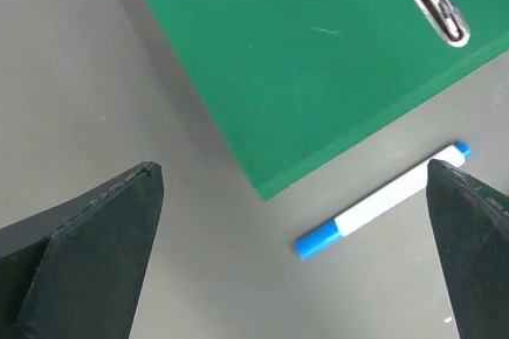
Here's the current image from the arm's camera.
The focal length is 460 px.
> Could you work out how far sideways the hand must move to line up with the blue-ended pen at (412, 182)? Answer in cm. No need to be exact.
right 7 cm
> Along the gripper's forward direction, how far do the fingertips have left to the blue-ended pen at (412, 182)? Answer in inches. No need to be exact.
around 3 in
